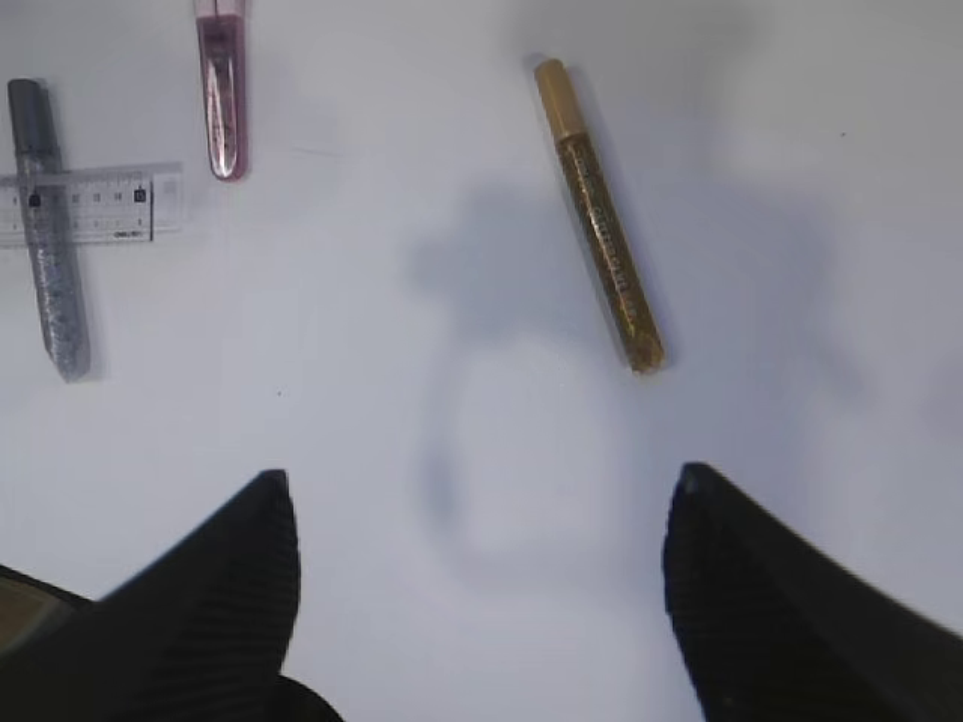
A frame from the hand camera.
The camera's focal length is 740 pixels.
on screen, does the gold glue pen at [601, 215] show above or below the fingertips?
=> above
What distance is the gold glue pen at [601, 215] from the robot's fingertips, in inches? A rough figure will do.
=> 7in
